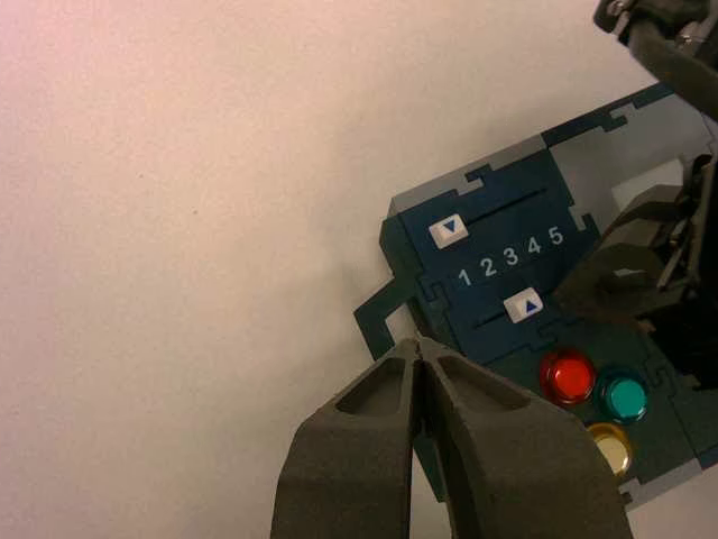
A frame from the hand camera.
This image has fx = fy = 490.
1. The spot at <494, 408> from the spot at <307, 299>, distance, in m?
0.277 m.
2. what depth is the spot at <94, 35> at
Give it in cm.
38.5 cm.
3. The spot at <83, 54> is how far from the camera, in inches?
15.1 in.
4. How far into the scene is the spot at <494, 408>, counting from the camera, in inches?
3.6 in.
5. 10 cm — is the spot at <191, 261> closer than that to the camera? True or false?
False.
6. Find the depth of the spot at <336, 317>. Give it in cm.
36.1 cm.
